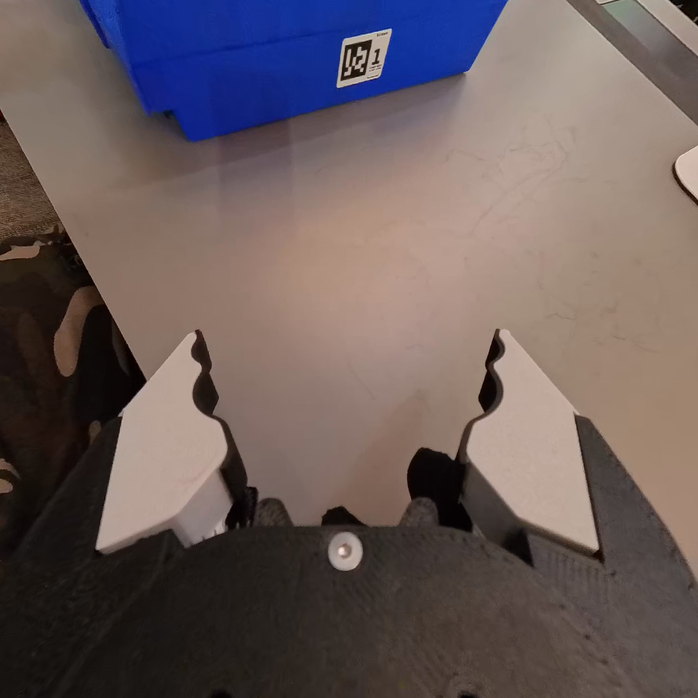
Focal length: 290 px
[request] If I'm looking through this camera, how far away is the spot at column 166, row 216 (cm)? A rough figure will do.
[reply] Along the camera's viewing axis, the spot at column 166, row 216 is 18 cm out.
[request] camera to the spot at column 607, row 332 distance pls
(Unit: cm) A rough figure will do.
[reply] The z-distance from the camera to the spot at column 607, row 332 is 22 cm.
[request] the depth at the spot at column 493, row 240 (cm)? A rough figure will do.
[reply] The camera is separated from the spot at column 493, row 240 by 22 cm.
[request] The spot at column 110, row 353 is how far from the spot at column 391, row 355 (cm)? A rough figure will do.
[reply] As the crow flies, the spot at column 391, row 355 to the spot at column 110, row 353 is 22 cm.
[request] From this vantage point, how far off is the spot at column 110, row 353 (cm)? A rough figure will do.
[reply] The distance from the camera to the spot at column 110, row 353 is 23 cm.
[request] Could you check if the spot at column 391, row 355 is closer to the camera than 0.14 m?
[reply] No.
